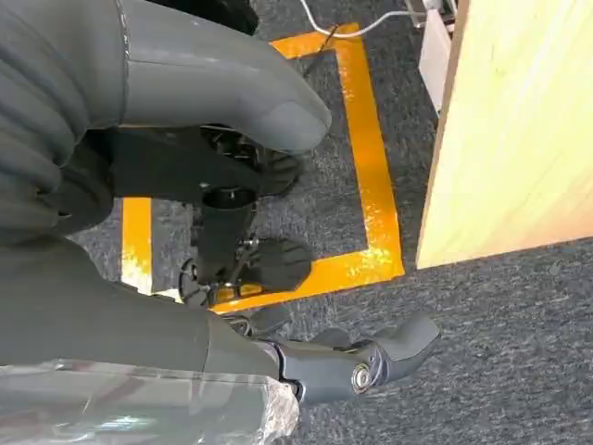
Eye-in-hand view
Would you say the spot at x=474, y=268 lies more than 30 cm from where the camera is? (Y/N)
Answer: Y.
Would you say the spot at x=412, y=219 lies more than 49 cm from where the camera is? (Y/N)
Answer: Y.
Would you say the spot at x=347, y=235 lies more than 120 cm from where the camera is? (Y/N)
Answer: N.
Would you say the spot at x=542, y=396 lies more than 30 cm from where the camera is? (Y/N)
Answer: Y.
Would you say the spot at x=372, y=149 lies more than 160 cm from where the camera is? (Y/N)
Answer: N.
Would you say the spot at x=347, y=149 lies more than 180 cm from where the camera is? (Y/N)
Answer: N.
